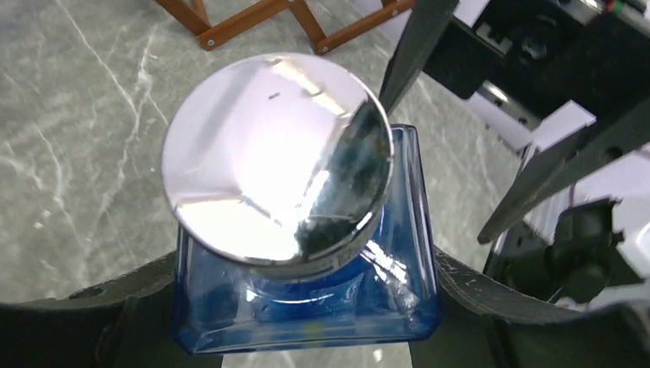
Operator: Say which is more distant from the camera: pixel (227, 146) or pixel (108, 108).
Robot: pixel (108, 108)
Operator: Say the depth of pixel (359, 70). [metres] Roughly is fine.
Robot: 0.54
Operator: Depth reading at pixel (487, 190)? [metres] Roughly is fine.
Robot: 0.53
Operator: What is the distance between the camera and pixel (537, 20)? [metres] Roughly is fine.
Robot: 0.18
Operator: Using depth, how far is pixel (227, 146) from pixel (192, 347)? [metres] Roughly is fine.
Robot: 0.05
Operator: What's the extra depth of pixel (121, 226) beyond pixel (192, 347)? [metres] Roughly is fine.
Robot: 0.23
